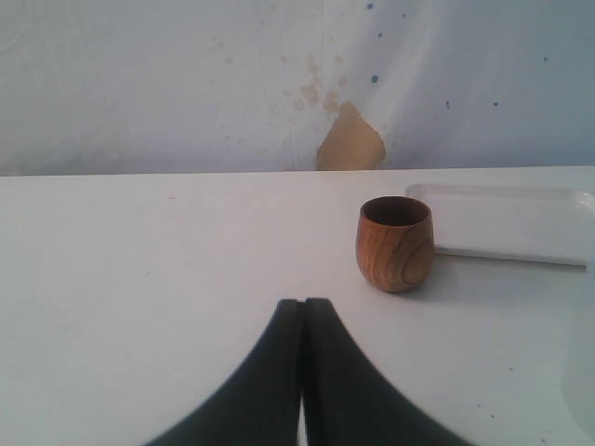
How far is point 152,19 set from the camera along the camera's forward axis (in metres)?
0.611

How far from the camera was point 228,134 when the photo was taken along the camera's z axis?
70.7cm

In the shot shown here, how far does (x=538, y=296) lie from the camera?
0.423 meters

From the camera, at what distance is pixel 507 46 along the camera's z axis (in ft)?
1.989

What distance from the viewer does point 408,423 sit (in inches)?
2.65

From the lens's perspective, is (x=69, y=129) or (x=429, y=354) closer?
(x=429, y=354)

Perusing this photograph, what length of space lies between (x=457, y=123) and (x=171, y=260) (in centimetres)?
45.1

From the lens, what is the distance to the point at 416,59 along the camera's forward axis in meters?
0.621

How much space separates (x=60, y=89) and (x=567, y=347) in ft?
2.305

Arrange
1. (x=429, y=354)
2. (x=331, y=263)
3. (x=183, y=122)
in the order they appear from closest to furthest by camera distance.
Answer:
(x=429, y=354)
(x=331, y=263)
(x=183, y=122)

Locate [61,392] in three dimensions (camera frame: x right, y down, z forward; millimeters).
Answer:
(-183, 149, 362)

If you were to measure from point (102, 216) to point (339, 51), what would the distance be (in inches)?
15.09

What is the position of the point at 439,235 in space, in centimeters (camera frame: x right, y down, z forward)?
(16.1, 3.7, 51.6)

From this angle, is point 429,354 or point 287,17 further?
point 287,17

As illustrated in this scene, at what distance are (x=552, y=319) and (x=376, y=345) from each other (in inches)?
6.17

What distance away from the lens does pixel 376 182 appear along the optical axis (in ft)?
2.155

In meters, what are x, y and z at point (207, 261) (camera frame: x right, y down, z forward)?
(-0.096, 0.064, 0.497)

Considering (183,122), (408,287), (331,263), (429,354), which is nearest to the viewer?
(429,354)

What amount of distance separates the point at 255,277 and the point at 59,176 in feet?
1.463

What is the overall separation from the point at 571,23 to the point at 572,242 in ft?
0.957

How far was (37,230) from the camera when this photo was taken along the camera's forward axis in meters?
0.578

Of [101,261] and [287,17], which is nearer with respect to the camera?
[101,261]

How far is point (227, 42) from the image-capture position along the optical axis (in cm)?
62.2
